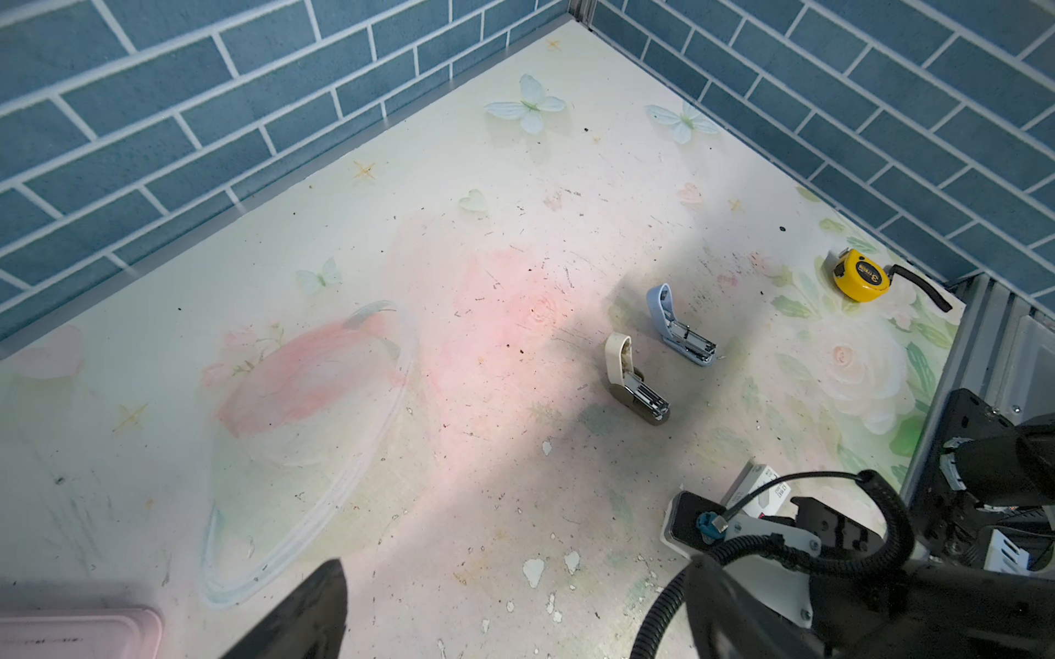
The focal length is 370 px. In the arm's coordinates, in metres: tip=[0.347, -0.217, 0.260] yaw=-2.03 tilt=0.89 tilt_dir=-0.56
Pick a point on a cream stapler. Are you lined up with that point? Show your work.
Cream stapler: pixel (628, 377)
Going straight down, the gripper lands at: (472, 547)
Gap right in the picture ≈ 0.150 m
Gap up in the picture ≈ 0.143 m
Picture right, in the arm's axes = (cos(yaw), sin(yaw)) = (cos(-2.03), sin(-2.03)) = (-0.443, -0.896)
Picture up, in the arm's axes = (-sin(yaw), cos(yaw)) = (0.896, -0.443)
Move = gap right × picture right + gap up × picture up = 0.150 × (-0.443, -0.896) + 0.143 × (0.896, -0.443) = (0.062, -0.198) m
Goal = tip + move = (0.347, -0.217) + (0.062, -0.198) = (0.409, -0.415) m
Length of the move = √(0.062² + (-0.198)²) = 0.207 m
Lined up (within 0.02 m)? 0.207 ≥ 0.02, so no
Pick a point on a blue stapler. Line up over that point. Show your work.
Blue stapler: pixel (679, 331)
Going straight down, the gripper lands at: (472, 547)
Gap right in the picture ≈ 0.217 m
Gap up in the picture ≈ 0.198 m
Picture right, in the arm's axes = (cos(yaw), sin(yaw)) = (cos(-2.03), sin(-2.03)) = (-0.443, -0.896)
Picture up, in the arm's axes = (-sin(yaw), cos(yaw)) = (0.896, -0.443)
Move = gap right × picture right + gap up × picture up = 0.217 × (-0.443, -0.896) + 0.198 × (0.896, -0.443) = (0.081, -0.282) m
Goal = tip + move = (0.347, -0.217) + (0.081, -0.282) = (0.428, -0.499) m
Length of the move = √(0.081² + (-0.282)²) = 0.293 m
Lined up before moving (within 0.02 m)? 0.293 ≥ 0.02, so no
